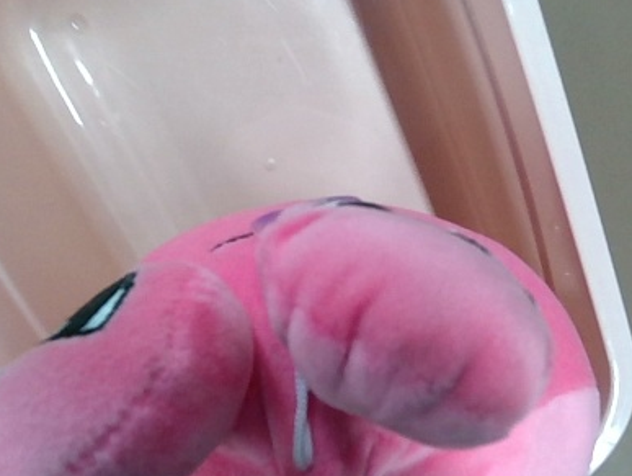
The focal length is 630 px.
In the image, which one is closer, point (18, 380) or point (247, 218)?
point (18, 380)

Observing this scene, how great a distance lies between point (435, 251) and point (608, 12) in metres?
0.28

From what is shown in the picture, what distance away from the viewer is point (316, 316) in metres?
0.12

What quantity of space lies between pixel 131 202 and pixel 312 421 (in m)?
0.26

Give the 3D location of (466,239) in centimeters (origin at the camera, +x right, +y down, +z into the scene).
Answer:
(3.4, 0.0, 14.1)

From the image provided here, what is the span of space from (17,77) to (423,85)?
8.20 inches

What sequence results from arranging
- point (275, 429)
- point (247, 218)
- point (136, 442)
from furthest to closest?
point (247, 218), point (275, 429), point (136, 442)

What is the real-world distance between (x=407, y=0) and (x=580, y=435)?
9.09 inches

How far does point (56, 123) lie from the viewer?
349 mm

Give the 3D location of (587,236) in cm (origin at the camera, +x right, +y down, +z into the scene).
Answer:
(10.4, -0.1, 23.5)

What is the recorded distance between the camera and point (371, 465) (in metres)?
0.14

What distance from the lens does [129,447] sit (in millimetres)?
114

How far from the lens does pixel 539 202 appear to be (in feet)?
0.82

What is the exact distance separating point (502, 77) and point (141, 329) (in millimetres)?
168

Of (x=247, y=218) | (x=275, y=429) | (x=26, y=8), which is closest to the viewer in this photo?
(x=275, y=429)

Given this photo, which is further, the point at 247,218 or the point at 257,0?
the point at 257,0

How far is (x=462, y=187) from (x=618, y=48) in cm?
11.7

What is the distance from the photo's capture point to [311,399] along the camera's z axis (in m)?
0.13

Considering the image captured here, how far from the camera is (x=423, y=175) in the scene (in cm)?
36.0

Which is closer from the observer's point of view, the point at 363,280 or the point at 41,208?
the point at 363,280

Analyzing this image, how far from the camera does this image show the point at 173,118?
13.82 inches

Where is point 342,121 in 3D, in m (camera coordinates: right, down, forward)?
(0.015, -0.063, 0.353)

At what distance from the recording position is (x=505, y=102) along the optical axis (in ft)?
0.79
